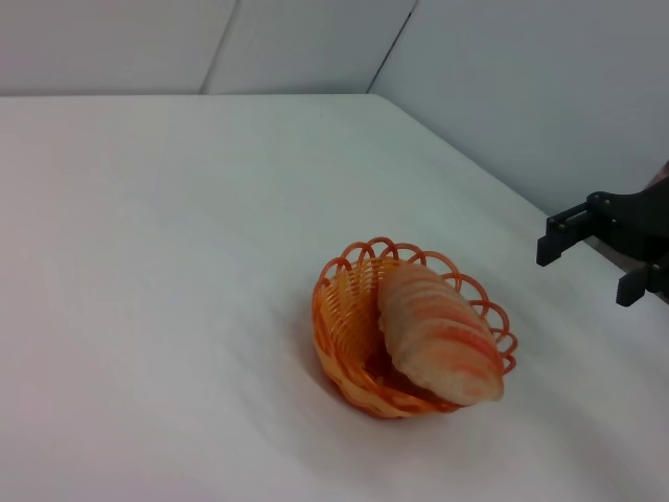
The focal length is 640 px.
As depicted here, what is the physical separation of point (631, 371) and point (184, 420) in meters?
0.447

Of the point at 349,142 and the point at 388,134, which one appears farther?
the point at 388,134

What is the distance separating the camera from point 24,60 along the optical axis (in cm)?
44.2

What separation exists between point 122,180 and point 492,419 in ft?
0.970

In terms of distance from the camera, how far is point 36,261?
1.109ft

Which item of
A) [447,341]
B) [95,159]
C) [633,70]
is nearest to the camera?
[447,341]

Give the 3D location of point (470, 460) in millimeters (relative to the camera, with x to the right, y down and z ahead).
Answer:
(85, 123, 380)

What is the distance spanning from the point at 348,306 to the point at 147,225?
0.458 feet

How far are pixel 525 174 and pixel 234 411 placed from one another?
648 mm

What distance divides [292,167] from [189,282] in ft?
0.750

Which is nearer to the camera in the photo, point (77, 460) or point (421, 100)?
point (77, 460)

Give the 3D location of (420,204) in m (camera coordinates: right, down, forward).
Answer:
(0.098, -0.052, 0.667)

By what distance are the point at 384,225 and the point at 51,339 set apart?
1.113 feet

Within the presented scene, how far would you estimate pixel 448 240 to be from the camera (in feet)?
2.054

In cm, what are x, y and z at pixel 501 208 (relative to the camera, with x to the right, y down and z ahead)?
(21.2, -5.5, 78.1)

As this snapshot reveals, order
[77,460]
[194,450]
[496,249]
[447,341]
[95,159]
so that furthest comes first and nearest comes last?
[496,249] → [95,159] → [447,341] → [194,450] → [77,460]

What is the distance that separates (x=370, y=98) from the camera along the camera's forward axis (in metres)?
0.891

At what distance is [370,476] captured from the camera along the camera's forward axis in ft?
1.086

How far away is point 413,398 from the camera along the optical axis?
0.338 metres

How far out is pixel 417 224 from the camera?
2.033ft

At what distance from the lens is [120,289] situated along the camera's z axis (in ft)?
1.153

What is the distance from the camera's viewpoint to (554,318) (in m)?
0.598

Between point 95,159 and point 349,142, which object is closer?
point 95,159
